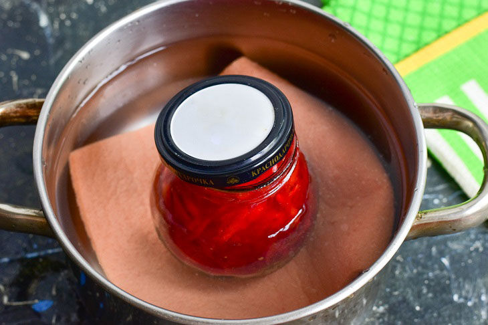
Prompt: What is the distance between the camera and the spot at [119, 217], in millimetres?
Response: Roughly 464mm

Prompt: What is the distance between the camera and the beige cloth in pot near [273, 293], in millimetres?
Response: Roughly 427mm

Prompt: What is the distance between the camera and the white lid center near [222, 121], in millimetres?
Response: Roughly 391mm

